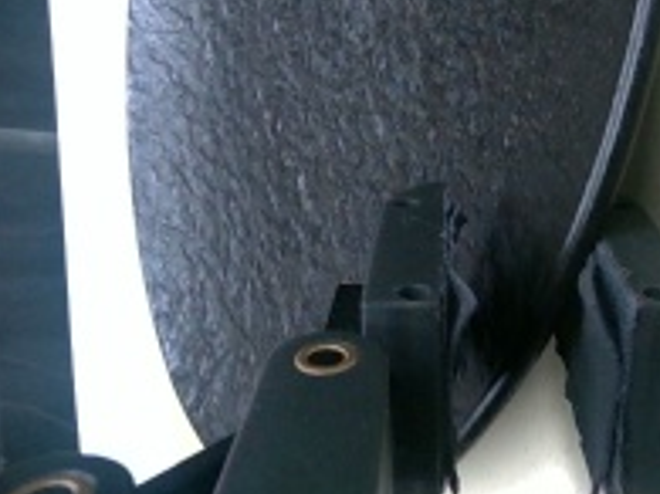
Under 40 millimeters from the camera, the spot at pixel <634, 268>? no
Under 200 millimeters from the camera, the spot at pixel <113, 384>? no
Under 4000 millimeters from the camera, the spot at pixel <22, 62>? yes
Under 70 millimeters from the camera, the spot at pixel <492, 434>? no
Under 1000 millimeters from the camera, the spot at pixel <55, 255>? no
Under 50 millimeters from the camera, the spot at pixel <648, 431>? no
